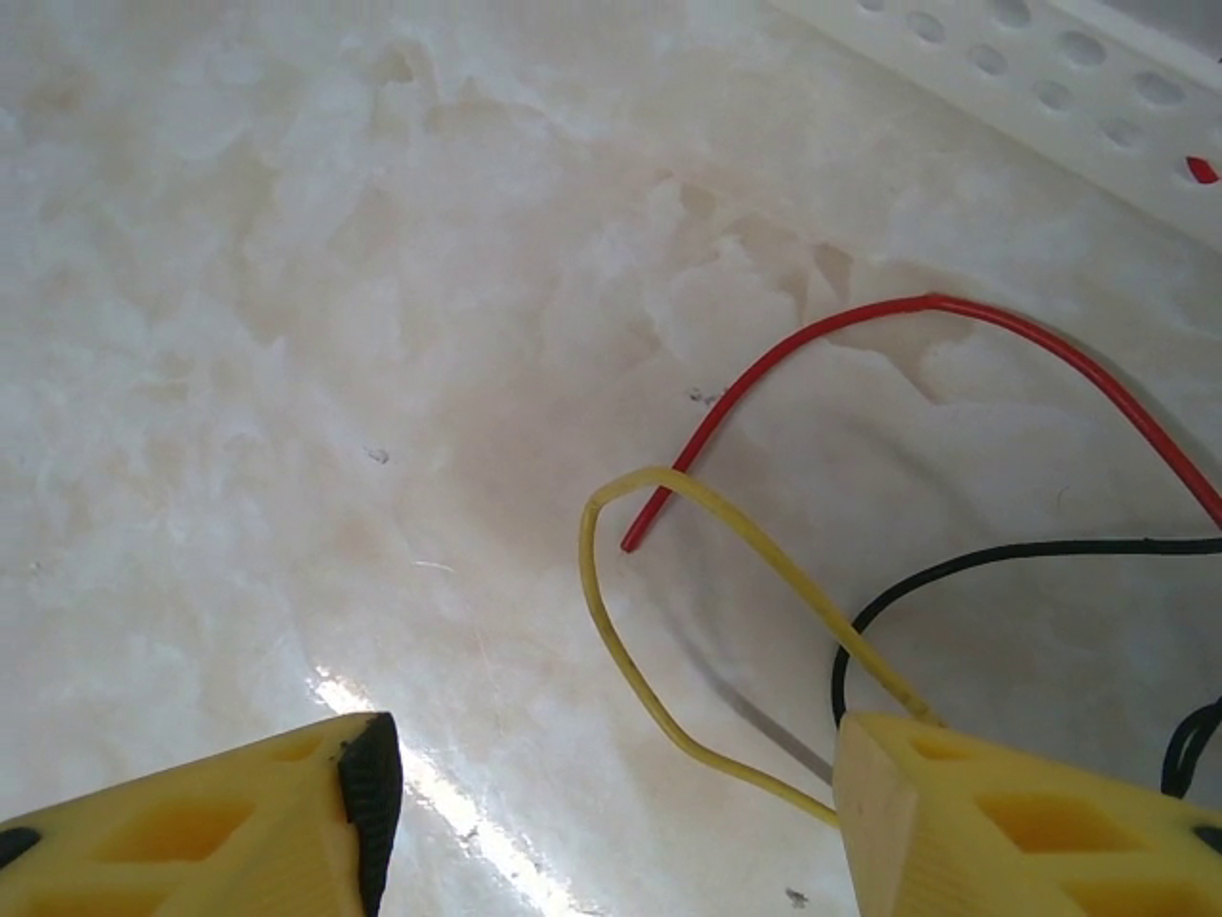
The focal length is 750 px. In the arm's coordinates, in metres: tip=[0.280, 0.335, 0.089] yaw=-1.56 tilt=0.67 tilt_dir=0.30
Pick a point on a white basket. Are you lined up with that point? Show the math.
White basket: at (1096, 85)
Where the gripper would land, going straight down: (689, 689)
Error right in the image: about 0.082 m
Error up in the image: about 0.112 m
Image right, in the arm's axes = (cos(yaw), sin(yaw)) = (cos(-1.56), sin(-1.56)) = (0.011, -1.000)
Image up, in the arm's axes = (-sin(yaw), cos(yaw)) = (1.000, 0.011)
Move = error right * image right + error up * image up = 0.082 * (0.011, -1.000) + 0.112 * (1.000, 0.011) = (0.113, -0.081) m
Goal = tip + move = (0.280, 0.335) + (0.113, -0.081) = (0.393, 0.254) m
Length of the move = sqrt(0.113^2 + (-0.081)^2) = 0.139 m
Lined up (within 0.02 m)? 0.139 >= 0.02, so no
